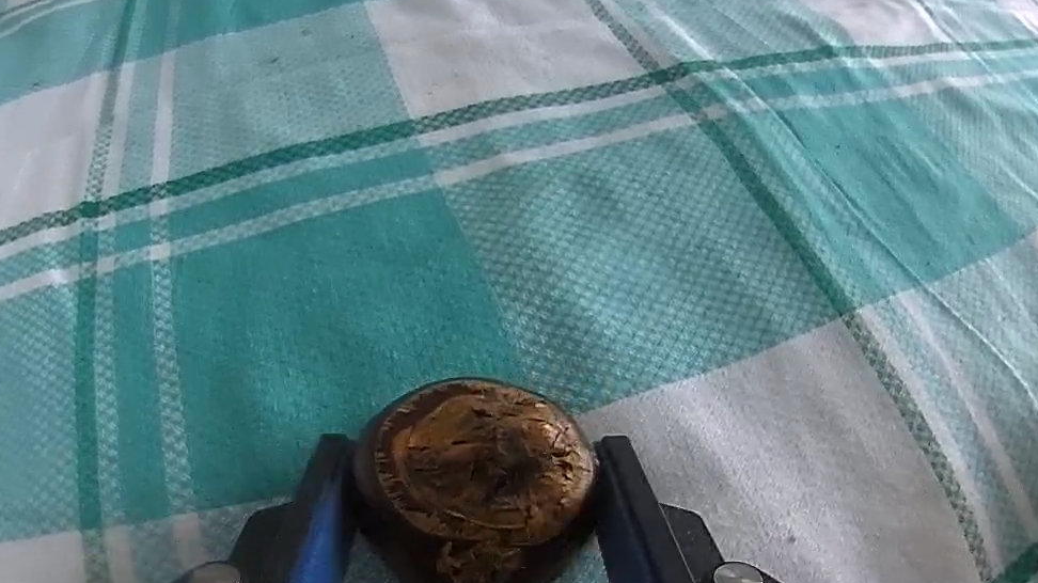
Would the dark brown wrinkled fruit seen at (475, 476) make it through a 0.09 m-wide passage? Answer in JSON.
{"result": true}
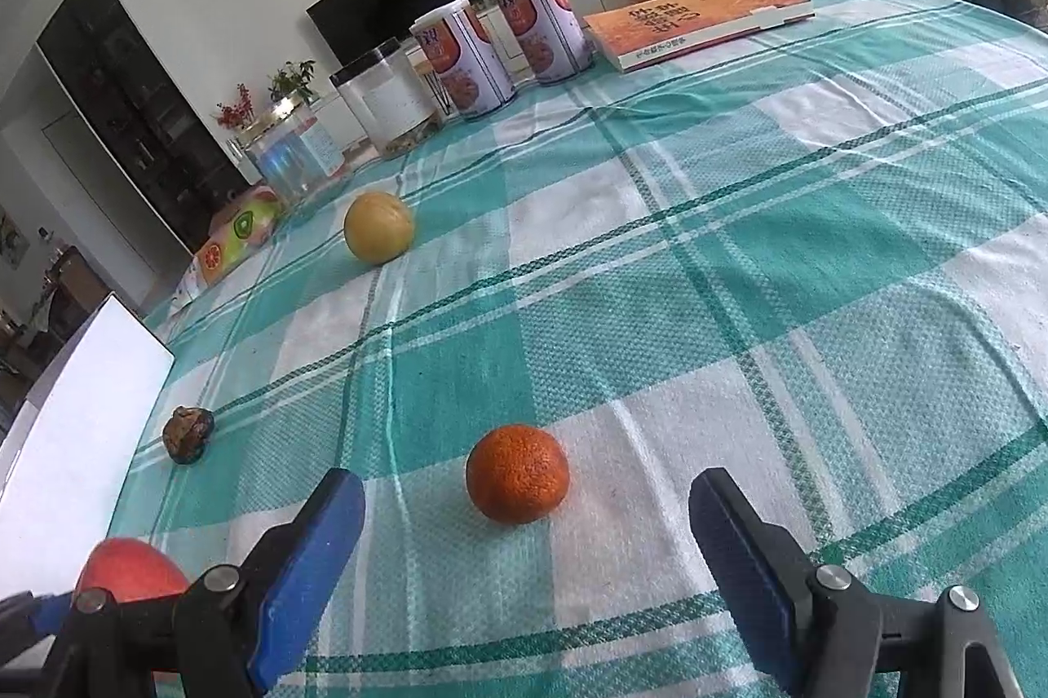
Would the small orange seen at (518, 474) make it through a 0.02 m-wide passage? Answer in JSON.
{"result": false}
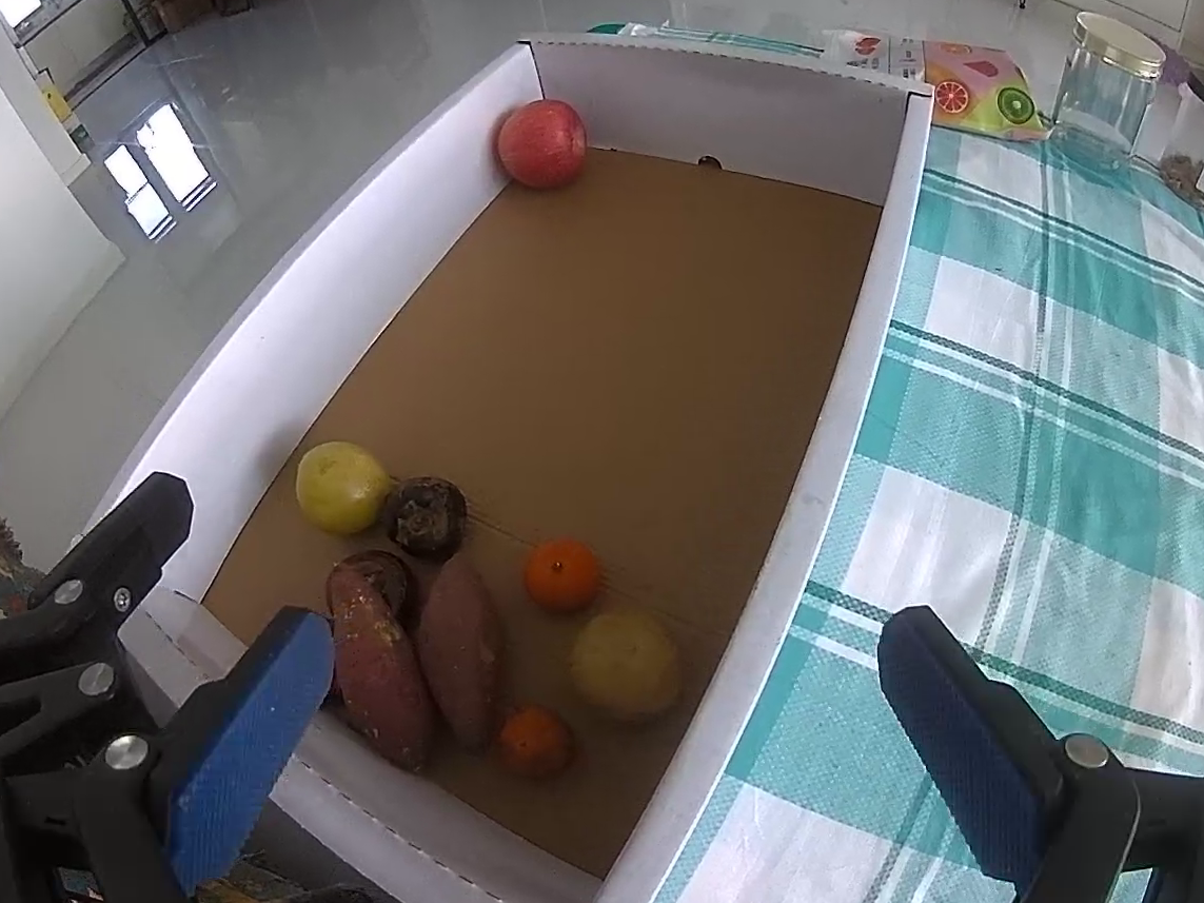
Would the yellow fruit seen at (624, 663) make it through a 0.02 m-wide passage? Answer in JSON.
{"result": false}
